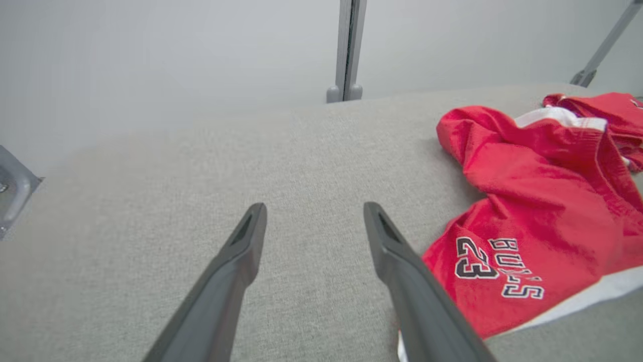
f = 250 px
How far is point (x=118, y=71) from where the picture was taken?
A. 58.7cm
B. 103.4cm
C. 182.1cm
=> A
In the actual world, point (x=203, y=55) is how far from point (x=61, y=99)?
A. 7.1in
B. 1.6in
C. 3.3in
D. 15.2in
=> D
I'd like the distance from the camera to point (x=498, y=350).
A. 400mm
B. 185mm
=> B
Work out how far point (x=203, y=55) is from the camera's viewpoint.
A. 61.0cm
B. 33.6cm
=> A
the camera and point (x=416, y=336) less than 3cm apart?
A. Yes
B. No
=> B
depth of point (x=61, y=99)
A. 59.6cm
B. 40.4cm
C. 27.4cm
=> A
